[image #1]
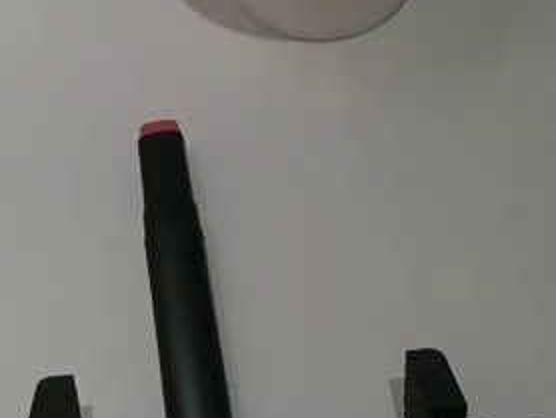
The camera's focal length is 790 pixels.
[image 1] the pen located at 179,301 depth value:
7.4 inches
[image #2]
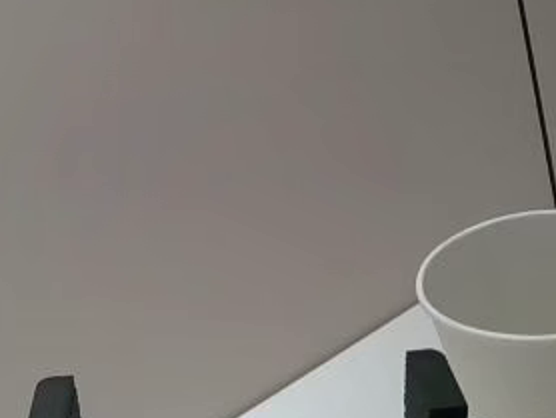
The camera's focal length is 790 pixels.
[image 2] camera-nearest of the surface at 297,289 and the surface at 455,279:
the surface at 455,279
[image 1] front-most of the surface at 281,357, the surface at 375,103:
the surface at 281,357
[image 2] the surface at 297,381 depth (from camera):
17.9 inches
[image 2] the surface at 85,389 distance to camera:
15.3 inches
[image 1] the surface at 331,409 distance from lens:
7.5 inches
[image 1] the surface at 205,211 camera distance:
8.6 inches
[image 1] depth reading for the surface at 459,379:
7.7 inches
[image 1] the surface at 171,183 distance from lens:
8.1 inches
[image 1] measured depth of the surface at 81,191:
8.7 inches
